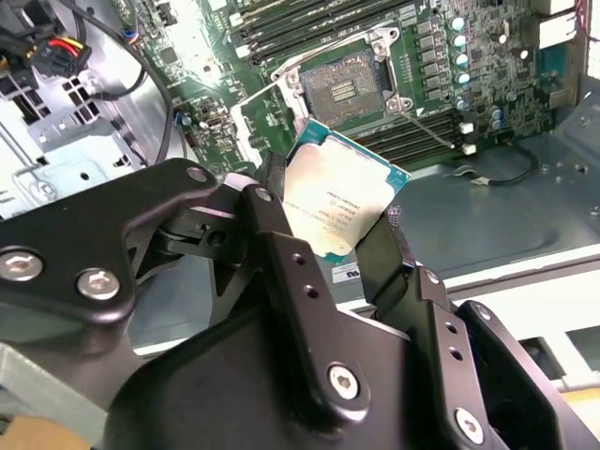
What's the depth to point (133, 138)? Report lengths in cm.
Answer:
Approximately 34.5 centimeters.
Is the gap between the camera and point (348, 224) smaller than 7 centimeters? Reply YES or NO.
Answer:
NO.
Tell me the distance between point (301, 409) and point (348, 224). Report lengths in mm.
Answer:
Around 99 millimeters, point to point.
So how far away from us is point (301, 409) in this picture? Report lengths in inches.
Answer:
2.3 inches.
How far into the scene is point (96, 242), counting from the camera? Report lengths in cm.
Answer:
About 6.8 centimeters from the camera.
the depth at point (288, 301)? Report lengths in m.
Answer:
I'd estimate 0.073 meters.
